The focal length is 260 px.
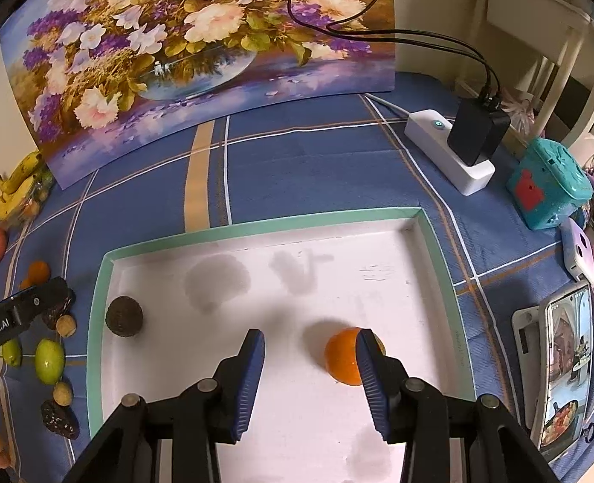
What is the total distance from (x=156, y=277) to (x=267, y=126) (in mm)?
218

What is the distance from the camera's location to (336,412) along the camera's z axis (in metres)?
0.15

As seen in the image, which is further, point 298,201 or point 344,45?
point 344,45

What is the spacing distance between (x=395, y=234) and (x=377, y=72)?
0.27 metres

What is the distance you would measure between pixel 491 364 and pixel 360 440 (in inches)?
4.75

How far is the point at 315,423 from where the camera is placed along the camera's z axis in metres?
0.15

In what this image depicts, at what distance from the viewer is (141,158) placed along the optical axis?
31.3 cm

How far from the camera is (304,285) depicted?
199mm

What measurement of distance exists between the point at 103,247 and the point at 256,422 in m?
0.24

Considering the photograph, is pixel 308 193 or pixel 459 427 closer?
pixel 459 427

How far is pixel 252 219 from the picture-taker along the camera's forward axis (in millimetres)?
230

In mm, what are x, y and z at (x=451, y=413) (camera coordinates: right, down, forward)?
(50, 55, 60)

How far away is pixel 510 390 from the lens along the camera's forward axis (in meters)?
0.13

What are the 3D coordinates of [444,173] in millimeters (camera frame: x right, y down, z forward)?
(161, -78, 249)

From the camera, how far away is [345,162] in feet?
0.85

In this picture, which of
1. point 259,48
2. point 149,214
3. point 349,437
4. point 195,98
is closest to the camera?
point 349,437

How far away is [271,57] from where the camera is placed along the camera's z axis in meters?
0.28

